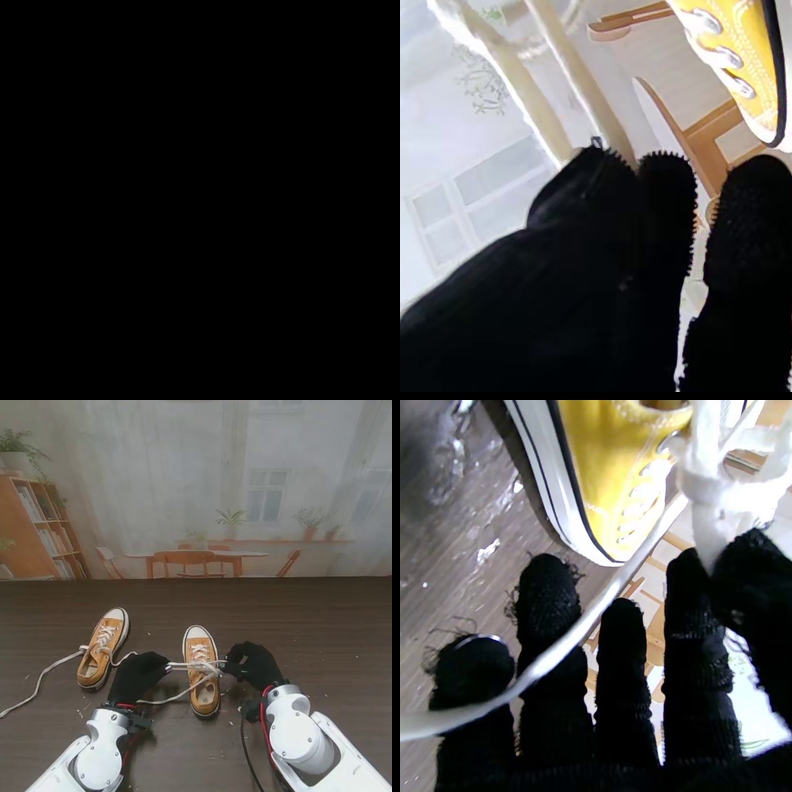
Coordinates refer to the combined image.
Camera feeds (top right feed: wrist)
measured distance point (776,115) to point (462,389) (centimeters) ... 15
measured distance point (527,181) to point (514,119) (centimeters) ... 7
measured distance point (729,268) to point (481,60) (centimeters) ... 52
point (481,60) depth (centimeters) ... 57
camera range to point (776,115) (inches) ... 7
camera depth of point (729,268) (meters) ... 0.10
